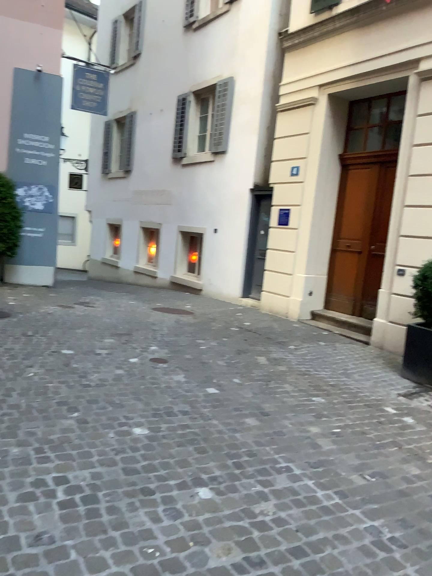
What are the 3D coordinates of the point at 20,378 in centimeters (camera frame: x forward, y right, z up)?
(352, -143, -71)

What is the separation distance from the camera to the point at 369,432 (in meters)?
3.62

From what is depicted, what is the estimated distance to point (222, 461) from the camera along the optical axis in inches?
110

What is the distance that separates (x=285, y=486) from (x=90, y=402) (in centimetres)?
144

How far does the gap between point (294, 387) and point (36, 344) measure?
95.4 inches

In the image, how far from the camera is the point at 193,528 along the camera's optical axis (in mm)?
2123

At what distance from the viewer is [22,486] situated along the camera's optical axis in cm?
222

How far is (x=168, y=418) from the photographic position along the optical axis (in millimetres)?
3260

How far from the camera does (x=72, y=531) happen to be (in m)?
1.97

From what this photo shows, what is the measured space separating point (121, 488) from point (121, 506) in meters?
0.14

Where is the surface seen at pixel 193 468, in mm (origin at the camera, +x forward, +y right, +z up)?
(2658, -120, -1034)

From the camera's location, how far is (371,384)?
475 cm

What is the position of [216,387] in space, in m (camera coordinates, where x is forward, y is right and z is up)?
(4.13, 0.01, -0.91)

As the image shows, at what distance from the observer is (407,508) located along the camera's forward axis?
2576 mm

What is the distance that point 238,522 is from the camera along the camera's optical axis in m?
2.23

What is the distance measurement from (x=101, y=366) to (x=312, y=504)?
2.27 m
